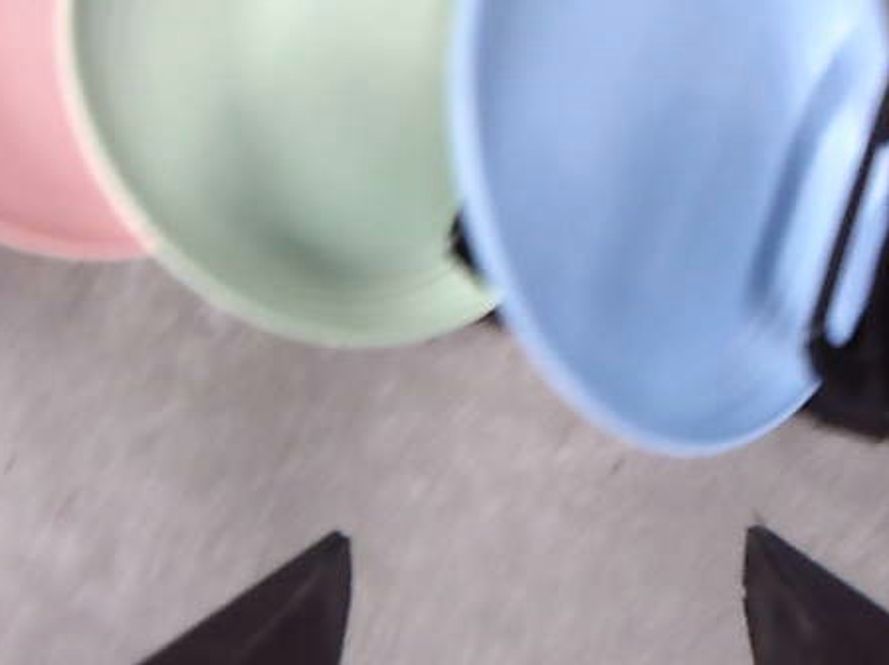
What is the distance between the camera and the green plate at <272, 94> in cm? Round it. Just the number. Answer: 33
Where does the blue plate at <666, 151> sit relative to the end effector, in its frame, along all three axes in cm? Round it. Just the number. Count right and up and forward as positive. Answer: (4, 3, 19)
